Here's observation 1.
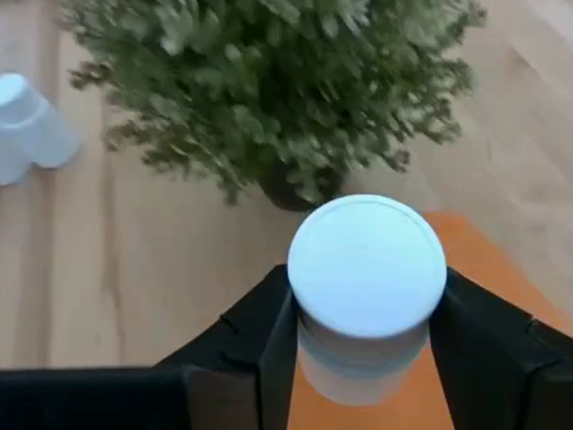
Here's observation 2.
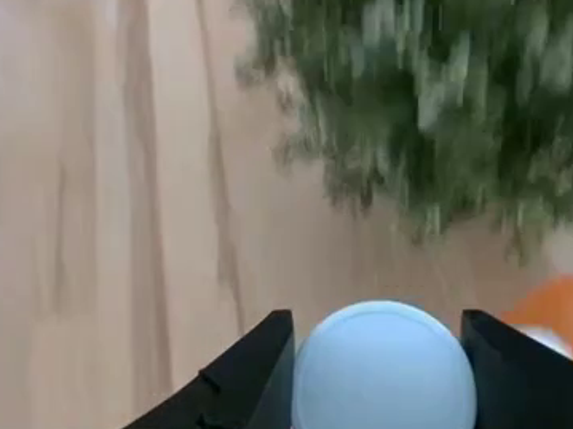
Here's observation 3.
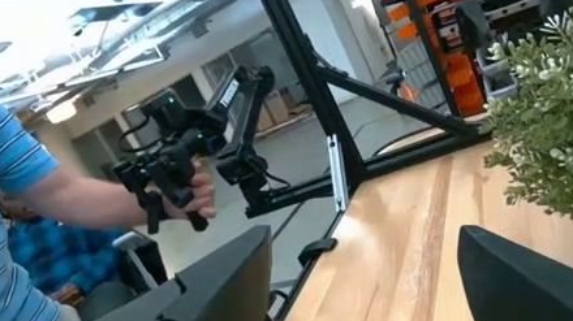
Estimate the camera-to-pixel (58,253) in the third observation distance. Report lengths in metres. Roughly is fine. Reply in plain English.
The camera is separated from pixel (58,253) in the third observation by 1.89 m.
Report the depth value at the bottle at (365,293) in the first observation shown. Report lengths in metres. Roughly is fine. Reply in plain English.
The camera sees the bottle at (365,293) in the first observation shown at a depth of 0.09 m.
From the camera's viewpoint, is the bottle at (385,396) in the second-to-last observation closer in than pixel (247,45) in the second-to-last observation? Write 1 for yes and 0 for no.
1
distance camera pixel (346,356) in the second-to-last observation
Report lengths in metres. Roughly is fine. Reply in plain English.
Pixel (346,356) in the second-to-last observation appears at a camera distance of 0.09 m.
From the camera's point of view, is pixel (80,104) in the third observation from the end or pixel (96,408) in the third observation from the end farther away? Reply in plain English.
Of pixel (96,408) in the third observation from the end and pixel (80,104) in the third observation from the end, the more distant from the viewpoint is pixel (80,104) in the third observation from the end.
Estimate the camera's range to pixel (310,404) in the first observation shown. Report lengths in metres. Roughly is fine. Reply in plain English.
Pixel (310,404) in the first observation shown is at a depth of 0.24 m.
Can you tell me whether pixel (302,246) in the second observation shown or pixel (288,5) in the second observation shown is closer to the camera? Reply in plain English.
Pixel (302,246) in the second observation shown and pixel (288,5) in the second observation shown differ in depth, and the closer of them is pixel (288,5) in the second observation shown.
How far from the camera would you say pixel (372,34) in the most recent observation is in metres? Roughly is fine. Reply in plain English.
The camera sees pixel (372,34) in the most recent observation at a depth of 5.12 m.
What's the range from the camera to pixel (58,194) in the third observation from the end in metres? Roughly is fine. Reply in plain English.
The distance from the camera to pixel (58,194) in the third observation from the end is 0.36 m.
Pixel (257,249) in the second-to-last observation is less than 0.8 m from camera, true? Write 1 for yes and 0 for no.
1
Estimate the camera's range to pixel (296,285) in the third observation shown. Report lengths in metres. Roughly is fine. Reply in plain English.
Relative to the camera, pixel (296,285) in the third observation shown sits at a depth of 0.56 m.
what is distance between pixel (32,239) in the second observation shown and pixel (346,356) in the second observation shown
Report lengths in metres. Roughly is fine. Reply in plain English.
The vector from pixel (32,239) in the second observation shown to pixel (346,356) in the second observation shown has a length of 0.34 m.
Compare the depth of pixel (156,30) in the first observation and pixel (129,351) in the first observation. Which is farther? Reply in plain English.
Checking pixel (156,30) in the first observation against pixel (129,351) in the first observation, the farther from the camera turns out to be pixel (129,351) in the first observation.
